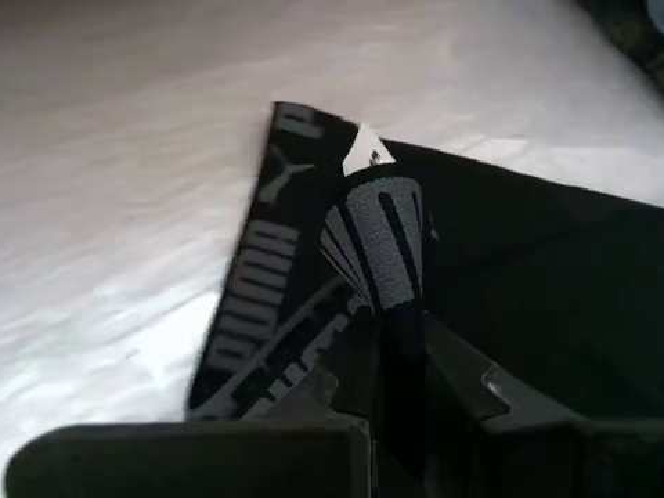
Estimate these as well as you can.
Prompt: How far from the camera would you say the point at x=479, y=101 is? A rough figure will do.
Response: 12 in

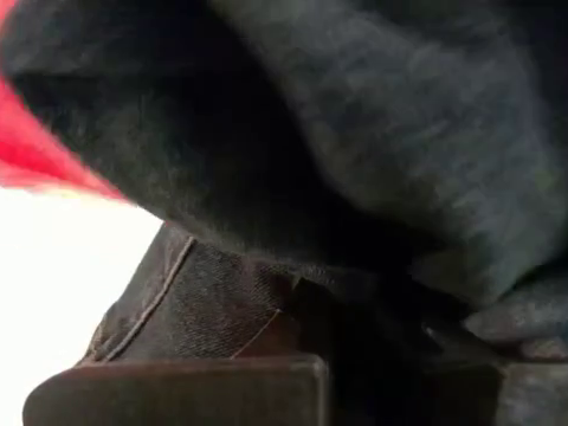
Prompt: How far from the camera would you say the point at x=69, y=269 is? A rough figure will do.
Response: 18 in

